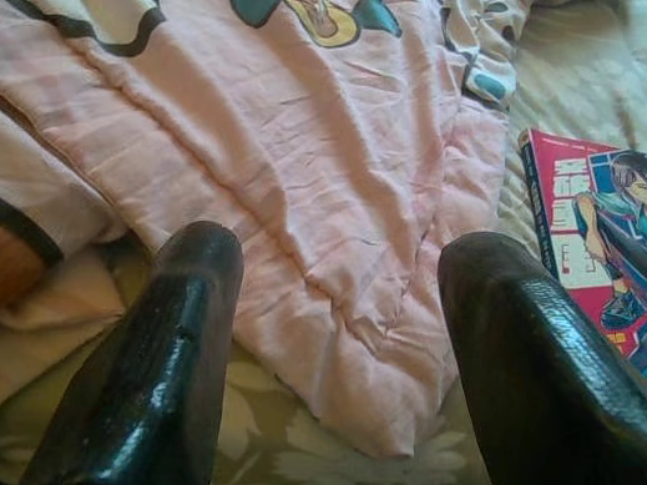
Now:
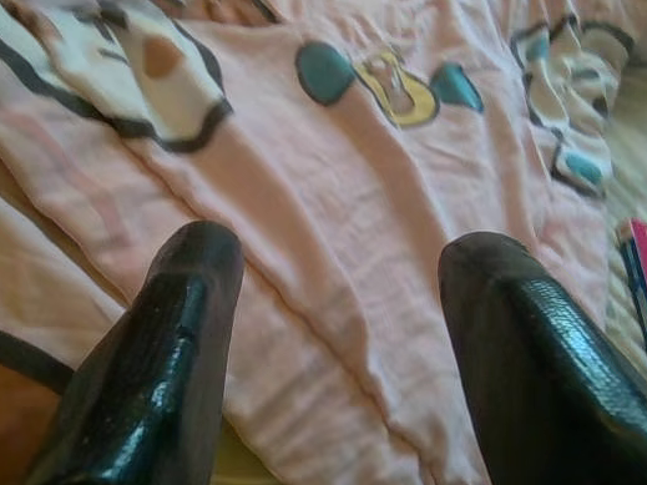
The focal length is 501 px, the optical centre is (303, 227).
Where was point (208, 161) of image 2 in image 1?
[144, 61]
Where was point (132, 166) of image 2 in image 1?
[73, 59]
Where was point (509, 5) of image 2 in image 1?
out of view
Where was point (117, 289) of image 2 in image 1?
[62, 154]
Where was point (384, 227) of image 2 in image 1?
[305, 126]
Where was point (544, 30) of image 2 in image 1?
out of view
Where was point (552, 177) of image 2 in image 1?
[462, 93]
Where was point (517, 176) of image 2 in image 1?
[429, 89]
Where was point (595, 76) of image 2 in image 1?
[504, 8]
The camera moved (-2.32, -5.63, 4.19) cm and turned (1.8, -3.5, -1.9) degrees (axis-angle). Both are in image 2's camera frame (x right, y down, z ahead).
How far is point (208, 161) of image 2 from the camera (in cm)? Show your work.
Match in image 1: (144, 61)
Lens distortion: small
With the camera's turn undone = (144, 61) rotated by (-1.8, 3.5, 1.9) degrees = (184, 76)
Disparity in y = 76 − 161 = -85 px
Pixels from centre = 76 − 227 = -151 px
Depth = (focal length × move down − pixels from centre × move ahead) / disparity = (501 × (-5.63) − (-151) × 4.19) / (-85) = (-2820.63 − (-632.69)) / (-85) = -2187.94 / (-85) = 25.7 cm
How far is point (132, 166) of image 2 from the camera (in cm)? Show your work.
Match in image 1: (73, 59)
Lens distortion: small
With the camera's turn undone = (73, 59) rotated by (-1.8, 3.5, 1.9) degrees = (116, 74)
Disparity in y = 74 − 166 = -92 px
Pixels from centre = 74 − 227 = -153 px
Depth = (focal length × move down − pixels from centre × move ahead) / disparity = (501 × (-5.63) − (-153) × 4.19) / (-92) = (-2820.63 − (-641.07)) / (-92) = -2179.56 / (-92) = 23.7 cm
